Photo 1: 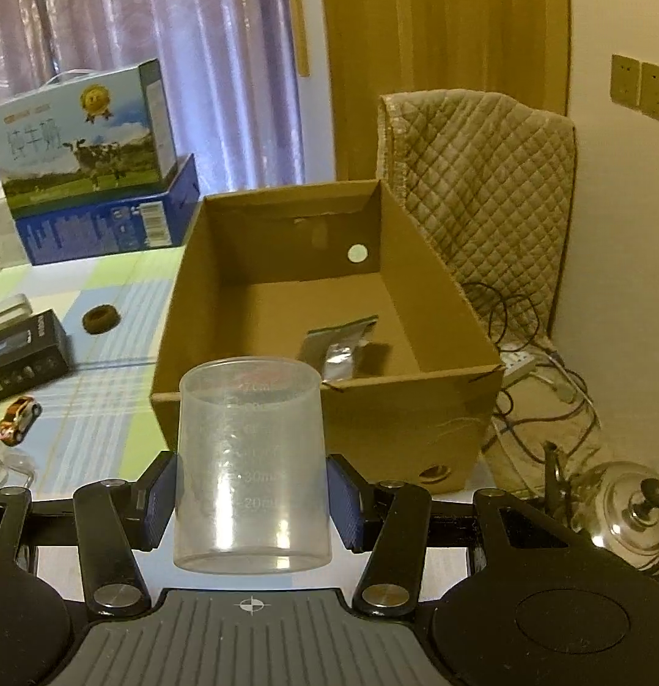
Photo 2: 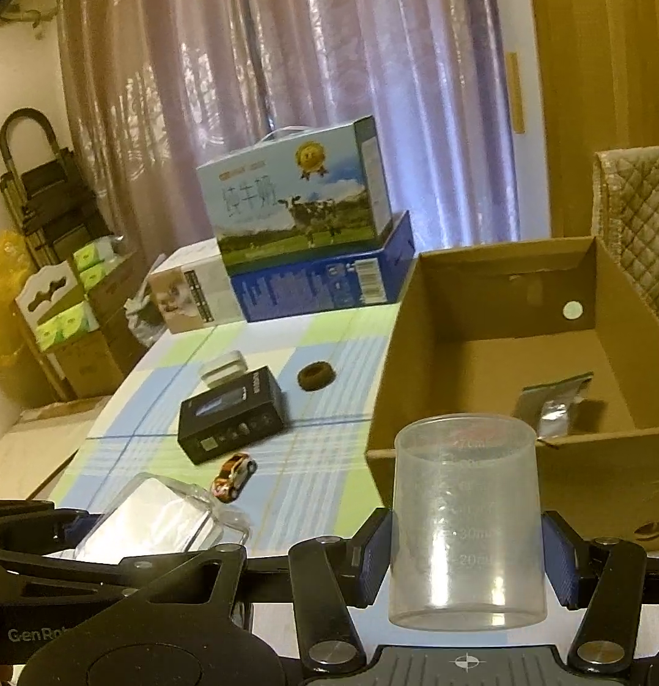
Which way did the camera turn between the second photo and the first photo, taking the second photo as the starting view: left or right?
right
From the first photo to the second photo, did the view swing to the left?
yes
